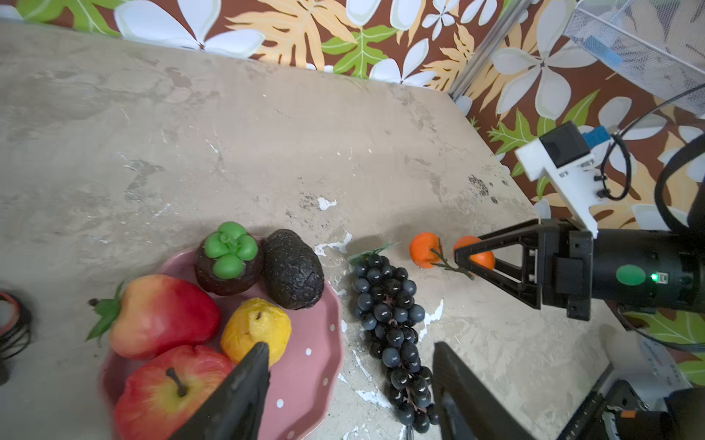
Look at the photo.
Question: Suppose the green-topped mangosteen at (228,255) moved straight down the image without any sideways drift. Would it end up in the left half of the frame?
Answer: yes

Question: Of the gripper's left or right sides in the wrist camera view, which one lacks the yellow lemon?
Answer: right

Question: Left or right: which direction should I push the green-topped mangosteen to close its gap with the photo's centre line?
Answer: right

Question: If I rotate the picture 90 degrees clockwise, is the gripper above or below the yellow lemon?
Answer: below

